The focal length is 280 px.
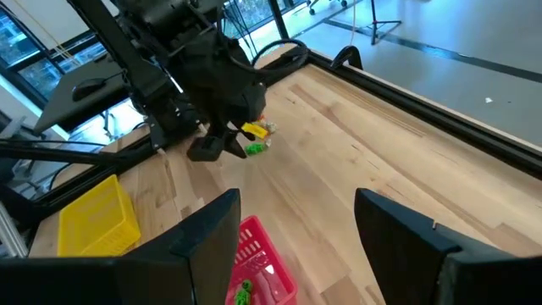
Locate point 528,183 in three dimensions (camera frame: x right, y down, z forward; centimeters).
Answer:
(28.1, 3.5, 30.2)

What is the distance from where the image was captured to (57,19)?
7.560 ft

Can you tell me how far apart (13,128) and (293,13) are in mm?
2962

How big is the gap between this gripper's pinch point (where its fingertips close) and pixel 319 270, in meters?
0.242

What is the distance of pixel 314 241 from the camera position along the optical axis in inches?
13.56

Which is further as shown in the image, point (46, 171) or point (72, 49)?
point (72, 49)

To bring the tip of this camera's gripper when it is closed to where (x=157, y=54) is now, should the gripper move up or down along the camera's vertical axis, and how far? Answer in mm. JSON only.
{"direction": "up", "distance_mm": 140}

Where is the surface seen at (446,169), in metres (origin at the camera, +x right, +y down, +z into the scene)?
(0.219, 0.023, 0.350)

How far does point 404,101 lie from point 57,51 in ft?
10.206

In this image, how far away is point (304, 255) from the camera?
0.336m

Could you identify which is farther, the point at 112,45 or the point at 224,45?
the point at 112,45

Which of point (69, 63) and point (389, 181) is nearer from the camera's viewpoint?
point (389, 181)

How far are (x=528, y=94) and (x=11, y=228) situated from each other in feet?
6.902

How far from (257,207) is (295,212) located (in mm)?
62

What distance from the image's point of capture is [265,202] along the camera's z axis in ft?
1.368

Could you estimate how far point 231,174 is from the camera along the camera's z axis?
19.21 inches

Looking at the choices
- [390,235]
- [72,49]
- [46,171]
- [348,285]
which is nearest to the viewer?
[390,235]

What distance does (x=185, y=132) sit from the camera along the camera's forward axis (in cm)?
62.7

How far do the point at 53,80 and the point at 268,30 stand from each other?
8.051ft

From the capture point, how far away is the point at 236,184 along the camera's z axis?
0.467 metres

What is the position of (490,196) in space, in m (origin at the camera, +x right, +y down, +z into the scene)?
(0.243, 0.050, 0.307)

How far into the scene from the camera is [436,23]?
222.8cm

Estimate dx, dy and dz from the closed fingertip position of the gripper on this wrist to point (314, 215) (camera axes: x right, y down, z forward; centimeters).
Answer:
(4.1, 6.7, 26.1)

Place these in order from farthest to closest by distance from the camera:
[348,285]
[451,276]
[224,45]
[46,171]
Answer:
[46,171] > [224,45] > [348,285] > [451,276]

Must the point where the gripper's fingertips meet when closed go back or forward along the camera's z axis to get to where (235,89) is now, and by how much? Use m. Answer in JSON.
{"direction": "forward", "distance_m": 0.235}

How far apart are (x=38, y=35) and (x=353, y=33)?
276.4 centimetres

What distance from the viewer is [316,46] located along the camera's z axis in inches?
103.82
